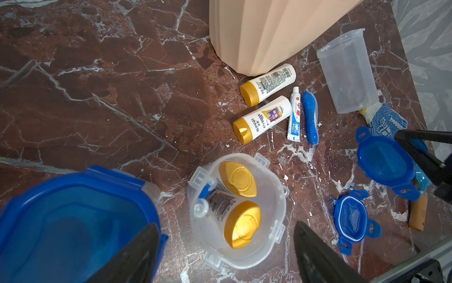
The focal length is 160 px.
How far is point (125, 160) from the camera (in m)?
0.230
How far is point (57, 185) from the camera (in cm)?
8.9
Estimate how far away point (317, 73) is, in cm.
36.9
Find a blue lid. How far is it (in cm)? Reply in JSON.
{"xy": [71, 222], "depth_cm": 9.1}
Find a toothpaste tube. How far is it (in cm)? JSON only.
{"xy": [295, 98], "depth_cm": 31.8}
